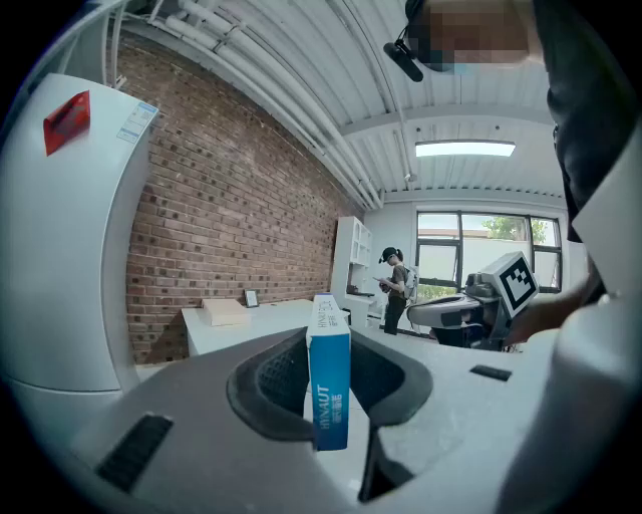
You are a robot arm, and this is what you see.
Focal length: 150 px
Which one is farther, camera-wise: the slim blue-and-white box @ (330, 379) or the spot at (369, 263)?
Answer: The spot at (369, 263) is deeper.
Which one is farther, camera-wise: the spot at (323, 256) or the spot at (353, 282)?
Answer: The spot at (353, 282) is deeper.
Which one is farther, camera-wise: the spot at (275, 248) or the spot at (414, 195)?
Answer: The spot at (414, 195) is deeper.
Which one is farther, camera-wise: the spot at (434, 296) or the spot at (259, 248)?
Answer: The spot at (434, 296) is deeper.
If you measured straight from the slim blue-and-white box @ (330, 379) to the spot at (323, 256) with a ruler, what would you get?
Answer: I get 1.99 meters.
